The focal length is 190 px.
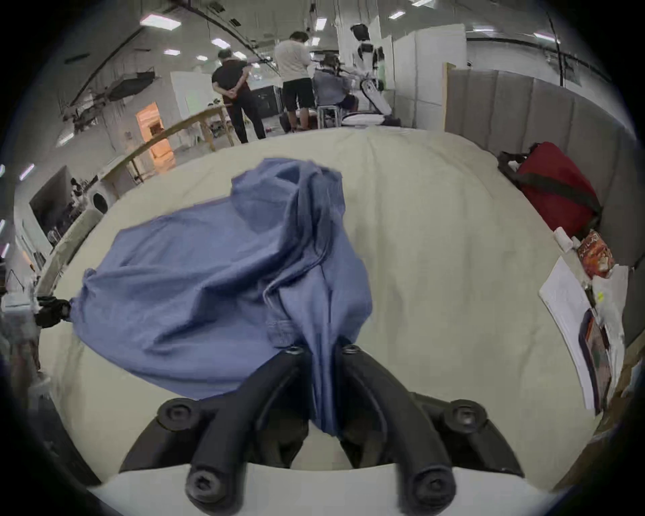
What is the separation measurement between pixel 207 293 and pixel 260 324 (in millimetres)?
57

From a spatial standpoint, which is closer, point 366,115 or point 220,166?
point 220,166

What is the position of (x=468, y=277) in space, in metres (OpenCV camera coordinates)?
(0.152, 0.020, 0.161)

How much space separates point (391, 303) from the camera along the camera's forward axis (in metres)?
0.157

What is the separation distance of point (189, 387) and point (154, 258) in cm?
19.2

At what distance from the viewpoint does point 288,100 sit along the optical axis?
202.8 cm

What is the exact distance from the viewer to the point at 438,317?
141mm

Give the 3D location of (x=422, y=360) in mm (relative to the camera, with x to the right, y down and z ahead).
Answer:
(77, 79, 121)

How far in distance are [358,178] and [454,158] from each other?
0.327 m

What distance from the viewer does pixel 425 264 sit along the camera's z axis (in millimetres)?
179

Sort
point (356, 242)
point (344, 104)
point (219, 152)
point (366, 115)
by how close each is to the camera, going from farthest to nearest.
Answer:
point (344, 104) > point (366, 115) > point (219, 152) > point (356, 242)

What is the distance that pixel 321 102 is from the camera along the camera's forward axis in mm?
2053

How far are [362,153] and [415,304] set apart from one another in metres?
0.405

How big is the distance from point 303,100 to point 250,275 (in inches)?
112.60

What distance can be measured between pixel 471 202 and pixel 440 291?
0.682ft

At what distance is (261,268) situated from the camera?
154mm

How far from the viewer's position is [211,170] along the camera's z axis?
0.505 m

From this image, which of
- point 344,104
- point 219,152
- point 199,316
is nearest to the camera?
point 199,316

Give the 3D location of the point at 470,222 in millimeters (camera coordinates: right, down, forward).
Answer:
(211, -52, 216)

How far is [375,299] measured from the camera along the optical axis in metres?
0.162

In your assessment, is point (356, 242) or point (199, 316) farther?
point (356, 242)

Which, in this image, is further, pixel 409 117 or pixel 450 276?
pixel 409 117

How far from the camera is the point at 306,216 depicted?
15.9 cm
